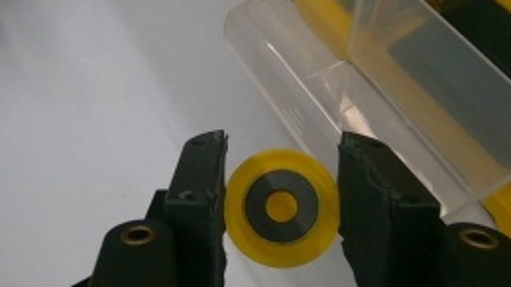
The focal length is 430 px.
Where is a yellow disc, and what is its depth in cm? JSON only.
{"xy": [282, 191], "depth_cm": 9.1}
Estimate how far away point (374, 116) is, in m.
0.271
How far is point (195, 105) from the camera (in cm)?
28.5
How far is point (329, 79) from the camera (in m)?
0.288
